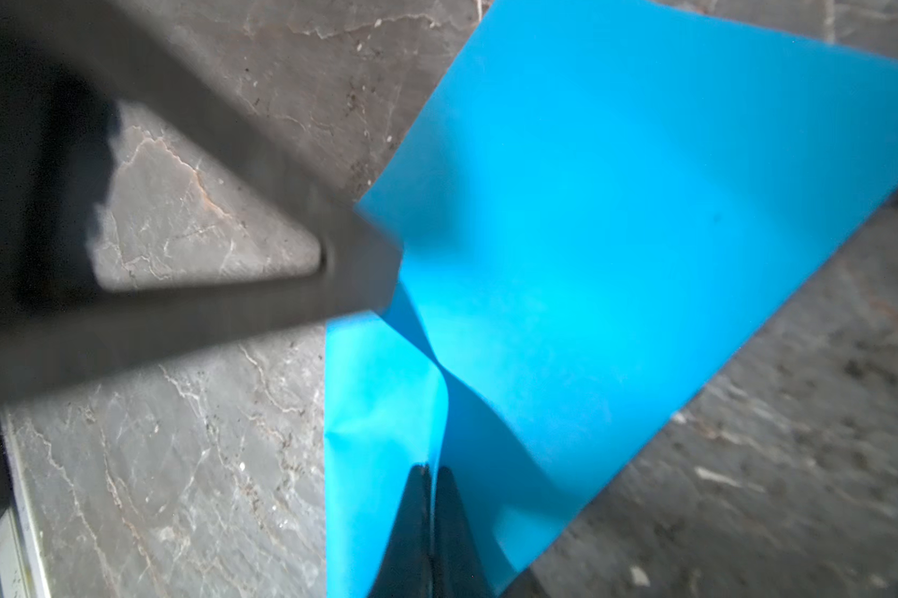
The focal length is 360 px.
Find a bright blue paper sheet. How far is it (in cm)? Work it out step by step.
Position in the image: (643, 158)
Edge pixels: (417, 118), (697, 390)
Size in pixels = √((697 − 417)² + (390 − 118)²) = 390 px
True size ≈ 9.9 cm
Distance = focal length × true size / size in pixels = 360 × 9.9 / 390 = 9.1 cm
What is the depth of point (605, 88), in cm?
9.1
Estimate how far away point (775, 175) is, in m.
0.075
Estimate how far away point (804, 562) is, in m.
0.068
